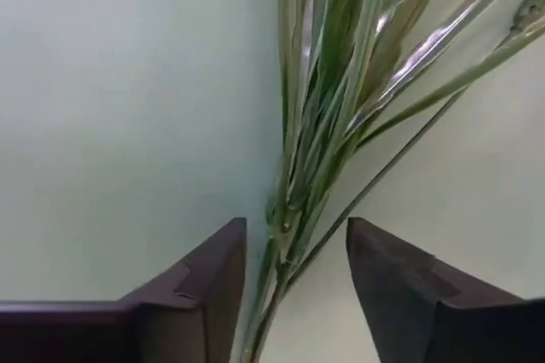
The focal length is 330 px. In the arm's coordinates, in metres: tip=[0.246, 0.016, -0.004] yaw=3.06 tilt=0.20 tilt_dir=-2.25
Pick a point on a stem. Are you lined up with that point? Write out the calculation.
Stem: pixel (276, 297)
Going straight down, the gripper lands at: (305, 231)
Gap right in the picture ≈ -0.010 m
Gap up in the picture ≈ -0.025 m
Picture right, in the arm's axes = (cos(yaw), sin(yaw)) = (cos(3.06), sin(3.06)) = (-0.997, 0.082)
Picture up, in the arm's axes = (-sin(yaw), cos(yaw)) = (-0.082, -0.997)
Move = gap right · picture right + gap up · picture up = -0.010 · (-0.997, 0.082) + (-0.025) · (-0.082, -0.997) = (0.012, 0.024) m
Goal = tip + move = (0.246, 0.016) + (0.012, 0.024) = (0.258, 0.040) m
Length of the move = √(0.012² + 0.024²) = 0.027 m
Lined up (within 0.02 m)? 0.027 ≥ 0.02, so no
